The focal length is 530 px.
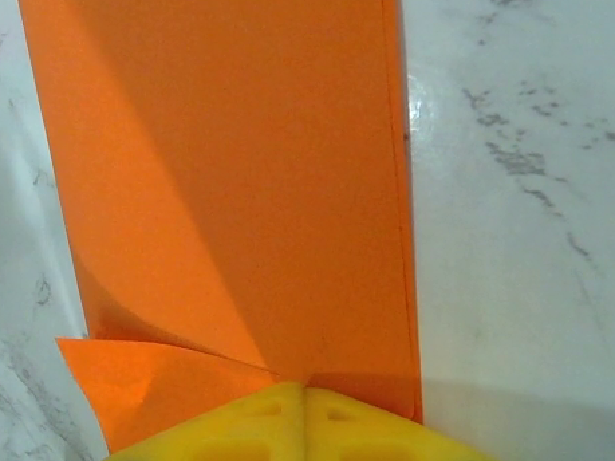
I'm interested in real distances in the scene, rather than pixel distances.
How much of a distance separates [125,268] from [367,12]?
0.274 ft

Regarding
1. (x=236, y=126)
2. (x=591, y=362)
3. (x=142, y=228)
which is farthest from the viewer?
(x=142, y=228)

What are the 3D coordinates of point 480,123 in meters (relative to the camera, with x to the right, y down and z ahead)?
(0.021, -0.013, 0.064)

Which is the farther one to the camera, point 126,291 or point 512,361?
point 126,291

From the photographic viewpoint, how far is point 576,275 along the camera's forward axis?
0.061 metres

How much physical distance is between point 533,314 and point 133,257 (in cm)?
8.7

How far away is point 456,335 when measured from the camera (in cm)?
7.3

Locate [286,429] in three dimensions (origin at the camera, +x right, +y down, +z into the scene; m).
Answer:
(-0.003, 0.027, 0.074)

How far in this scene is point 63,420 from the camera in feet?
0.567

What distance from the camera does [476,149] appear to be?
65mm

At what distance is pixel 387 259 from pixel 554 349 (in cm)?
2.4

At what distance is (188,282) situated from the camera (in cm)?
10.9

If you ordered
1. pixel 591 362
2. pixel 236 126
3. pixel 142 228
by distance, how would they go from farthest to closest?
pixel 142 228
pixel 236 126
pixel 591 362

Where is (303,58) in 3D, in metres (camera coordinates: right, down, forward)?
(-0.001, -0.025, 0.077)

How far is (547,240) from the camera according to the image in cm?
6.2

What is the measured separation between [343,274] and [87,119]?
0.245ft

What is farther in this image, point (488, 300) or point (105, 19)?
point (105, 19)

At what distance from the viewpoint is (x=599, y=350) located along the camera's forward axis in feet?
0.201

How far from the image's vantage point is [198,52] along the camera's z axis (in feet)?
0.297

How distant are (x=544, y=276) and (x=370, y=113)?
0.031 metres

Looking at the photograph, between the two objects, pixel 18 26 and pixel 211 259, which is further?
pixel 18 26

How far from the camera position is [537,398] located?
67 millimetres

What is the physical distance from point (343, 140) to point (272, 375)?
47 millimetres
